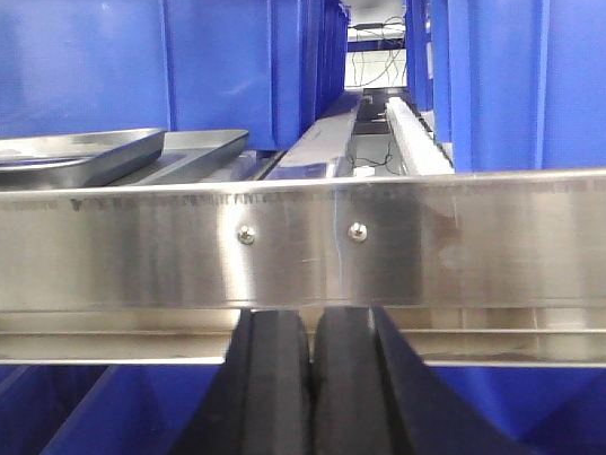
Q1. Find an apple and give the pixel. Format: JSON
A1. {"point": null}

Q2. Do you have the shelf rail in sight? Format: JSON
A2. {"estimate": true}

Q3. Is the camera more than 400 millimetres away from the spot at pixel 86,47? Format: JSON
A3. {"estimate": true}

